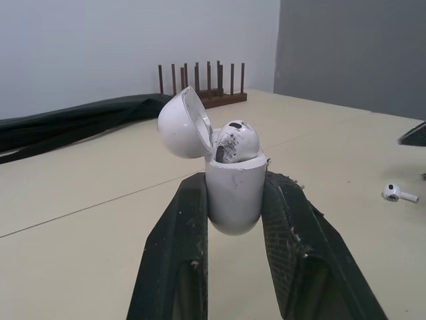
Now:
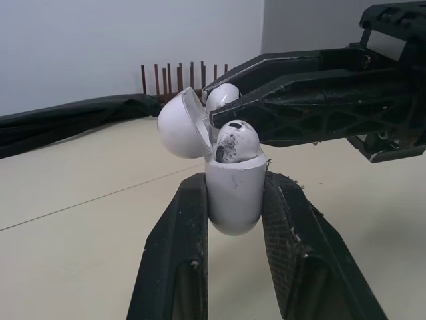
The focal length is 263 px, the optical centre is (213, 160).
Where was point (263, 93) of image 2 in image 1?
moved
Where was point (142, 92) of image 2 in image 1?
[159, 92]
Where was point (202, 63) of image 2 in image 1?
[218, 62]
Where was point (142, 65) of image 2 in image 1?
[160, 65]
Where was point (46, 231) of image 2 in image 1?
[67, 230]
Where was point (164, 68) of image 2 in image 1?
[181, 67]
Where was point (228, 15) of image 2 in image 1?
[246, 13]
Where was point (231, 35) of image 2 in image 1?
[249, 34]
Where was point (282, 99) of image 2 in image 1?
moved
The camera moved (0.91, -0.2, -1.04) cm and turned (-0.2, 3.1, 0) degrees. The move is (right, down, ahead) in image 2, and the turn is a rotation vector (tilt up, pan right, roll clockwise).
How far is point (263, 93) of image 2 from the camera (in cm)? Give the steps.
In image 1: it moved, so can't triangulate
Depth by eye ≈ 9.0 cm
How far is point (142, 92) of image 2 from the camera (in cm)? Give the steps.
In image 1: (159, 92)
Lens distortion: small
Without the rotation = (159, 92) rotated by (0.2, -3.1, 0) degrees = (144, 90)
Disparity in x = 144 - 142 = 2 px, too small to triangulate
Depth by eye ≈ 67.5 cm
